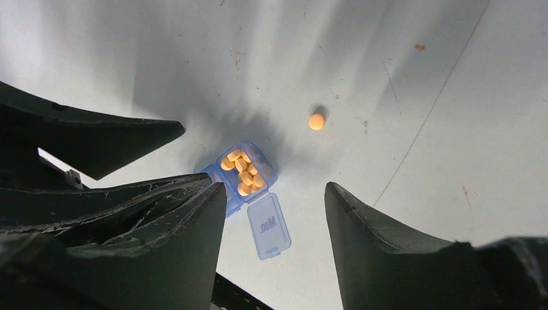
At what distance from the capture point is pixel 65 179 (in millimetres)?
185

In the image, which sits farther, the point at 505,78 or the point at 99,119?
the point at 99,119

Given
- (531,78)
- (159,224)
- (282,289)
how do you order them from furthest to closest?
(282,289) → (531,78) → (159,224)

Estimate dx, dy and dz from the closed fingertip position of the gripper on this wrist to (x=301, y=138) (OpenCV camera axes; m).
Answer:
(0.018, -0.029, 0.045)

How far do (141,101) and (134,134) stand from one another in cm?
5.0

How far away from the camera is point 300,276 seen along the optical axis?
0.750 ft

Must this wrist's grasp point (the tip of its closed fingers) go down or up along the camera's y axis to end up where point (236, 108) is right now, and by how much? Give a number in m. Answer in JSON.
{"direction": "up", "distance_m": 0.053}

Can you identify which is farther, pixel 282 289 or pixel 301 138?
pixel 282 289

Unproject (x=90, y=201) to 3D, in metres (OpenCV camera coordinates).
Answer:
(-0.096, 0.024, 0.143)

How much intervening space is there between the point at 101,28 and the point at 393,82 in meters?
0.234

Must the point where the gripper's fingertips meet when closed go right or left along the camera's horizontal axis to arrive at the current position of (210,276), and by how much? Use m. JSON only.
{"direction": "left", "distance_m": 0.027}

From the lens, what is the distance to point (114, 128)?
0.187 metres

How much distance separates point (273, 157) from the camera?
20.7 cm

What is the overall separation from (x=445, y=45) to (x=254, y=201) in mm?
157

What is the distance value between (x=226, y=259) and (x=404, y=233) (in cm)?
20.6

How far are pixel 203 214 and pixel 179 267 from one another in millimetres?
27

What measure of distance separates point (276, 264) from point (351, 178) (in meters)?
0.102

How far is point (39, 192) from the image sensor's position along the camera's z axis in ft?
0.425

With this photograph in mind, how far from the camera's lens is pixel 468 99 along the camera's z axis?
15.3 cm

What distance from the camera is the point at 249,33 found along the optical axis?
18.7 centimetres

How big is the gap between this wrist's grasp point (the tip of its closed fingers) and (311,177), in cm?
5.6

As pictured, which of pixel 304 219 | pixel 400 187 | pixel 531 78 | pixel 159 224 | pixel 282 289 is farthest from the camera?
pixel 282 289

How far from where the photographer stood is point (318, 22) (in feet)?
0.556

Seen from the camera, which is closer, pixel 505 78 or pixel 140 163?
pixel 505 78

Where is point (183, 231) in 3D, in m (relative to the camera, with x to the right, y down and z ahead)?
(-0.028, 0.023, 0.083)

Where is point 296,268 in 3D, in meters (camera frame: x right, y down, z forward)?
(0.016, 0.092, 0.228)

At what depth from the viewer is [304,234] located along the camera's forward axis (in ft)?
0.707
